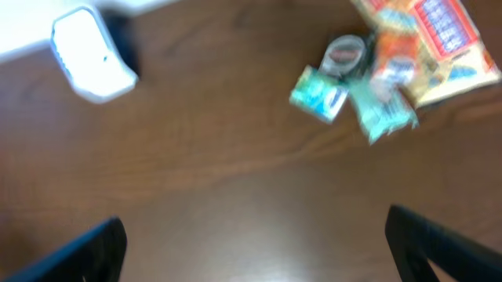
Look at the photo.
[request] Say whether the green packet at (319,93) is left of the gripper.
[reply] No.
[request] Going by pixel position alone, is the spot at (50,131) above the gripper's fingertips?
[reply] Yes.
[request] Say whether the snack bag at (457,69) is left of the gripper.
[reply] No.
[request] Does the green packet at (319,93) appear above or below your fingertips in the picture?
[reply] Above.
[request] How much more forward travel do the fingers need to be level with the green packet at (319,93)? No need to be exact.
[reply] Approx. 12 in.
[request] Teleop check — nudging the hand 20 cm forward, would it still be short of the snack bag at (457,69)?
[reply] Yes.
